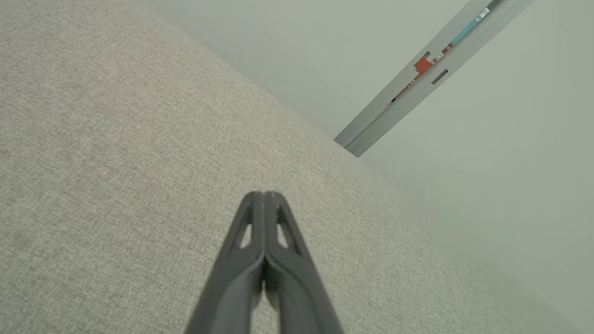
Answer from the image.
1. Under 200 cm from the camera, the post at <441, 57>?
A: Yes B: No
A
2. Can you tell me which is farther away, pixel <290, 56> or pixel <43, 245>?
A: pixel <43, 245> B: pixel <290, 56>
B
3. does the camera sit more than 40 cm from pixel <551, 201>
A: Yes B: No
A
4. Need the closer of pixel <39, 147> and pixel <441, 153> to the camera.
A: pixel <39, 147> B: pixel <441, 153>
A
